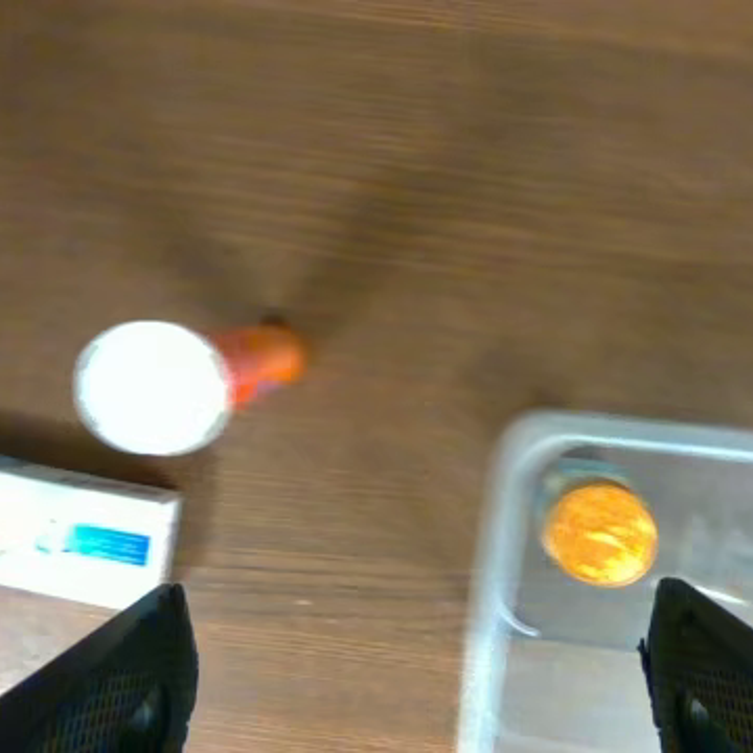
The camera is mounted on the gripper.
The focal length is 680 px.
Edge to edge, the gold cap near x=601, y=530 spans 4 centimetres.
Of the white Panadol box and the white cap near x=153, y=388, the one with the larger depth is the white Panadol box.
